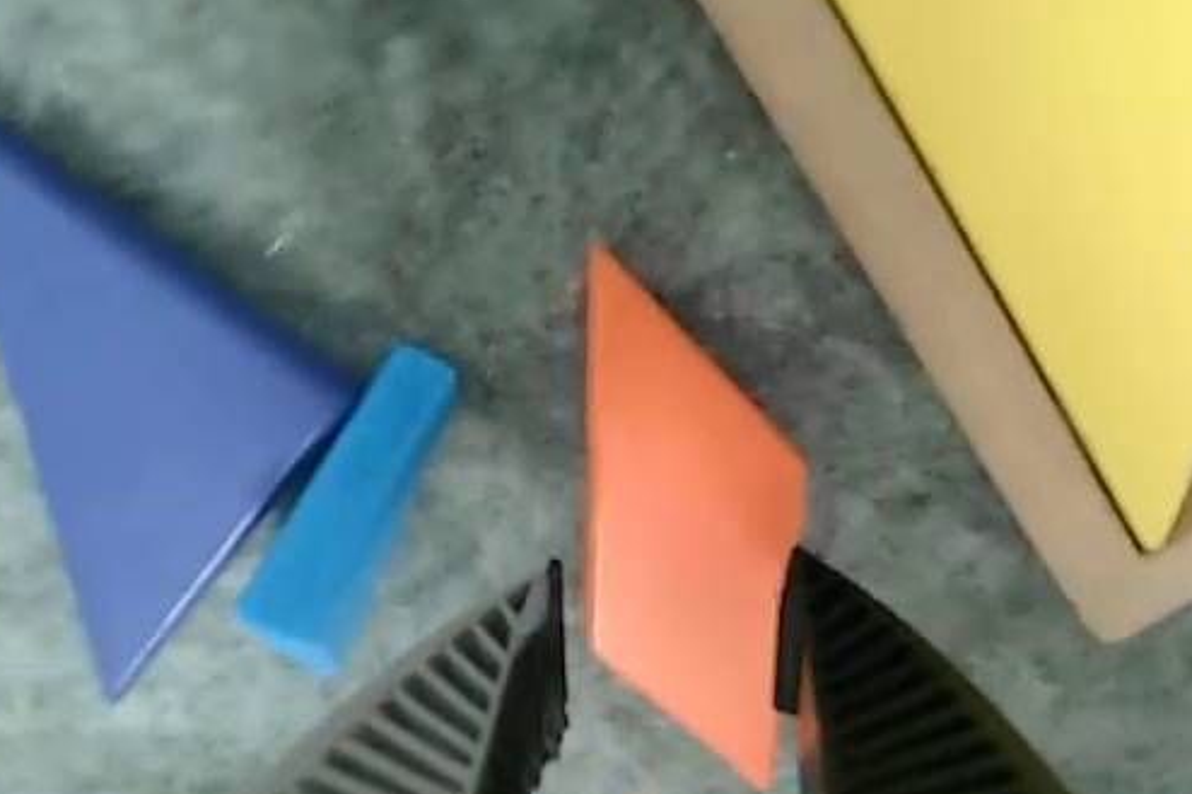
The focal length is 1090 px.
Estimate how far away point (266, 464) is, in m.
0.122
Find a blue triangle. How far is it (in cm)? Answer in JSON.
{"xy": [121, 384], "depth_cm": 11.7}
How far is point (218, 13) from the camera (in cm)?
11.2
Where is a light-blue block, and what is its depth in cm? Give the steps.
Pixel: (348, 503)
Edges: (278, 651), (446, 363)
Apparent span = √((446 − 278)² + (651 − 363)²) = 333 px
Real span ≈ 3.6 cm
Distance from the camera = focal length × real span ÷ apparent span = 1090 × 3.6 ÷ 333 = 11.8 cm
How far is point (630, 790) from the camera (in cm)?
15.7
